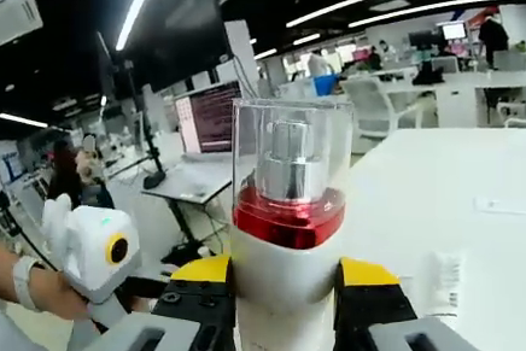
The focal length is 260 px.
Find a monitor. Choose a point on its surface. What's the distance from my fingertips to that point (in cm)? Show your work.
Where the fingertips would meet: at (304, 246), depth: about 12.8 cm
Monitor: at (206, 110), depth: about 80.9 cm
Ahead = object depth - fingertip depth = 80.9 - 12.8 = 68.1 cm
Right of the fingertips: about -26.1 cm
Down from the fingertips: about -16.0 cm
Total distance = sqrt(ahead^2 + right^2 + down^2) = sqrt(68.1^2 + (-26.1)^2 + (-16.0)^2) = 74.7 cm
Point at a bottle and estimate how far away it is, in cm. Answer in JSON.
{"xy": [292, 146], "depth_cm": 8.7}
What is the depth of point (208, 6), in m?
0.525
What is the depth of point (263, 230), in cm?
8.4
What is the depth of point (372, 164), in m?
0.826
